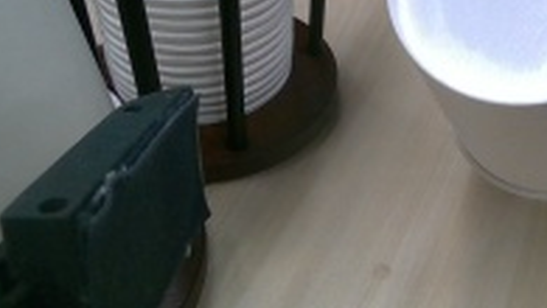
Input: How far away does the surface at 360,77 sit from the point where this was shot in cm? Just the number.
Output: 28.1
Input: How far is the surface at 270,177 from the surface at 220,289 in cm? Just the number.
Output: 4.9
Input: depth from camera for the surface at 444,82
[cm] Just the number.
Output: 11.2
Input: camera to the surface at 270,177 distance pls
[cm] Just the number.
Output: 24.1
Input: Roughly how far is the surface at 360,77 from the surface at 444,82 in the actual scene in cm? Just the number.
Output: 17.0
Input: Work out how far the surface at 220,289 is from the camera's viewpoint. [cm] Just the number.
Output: 21.0
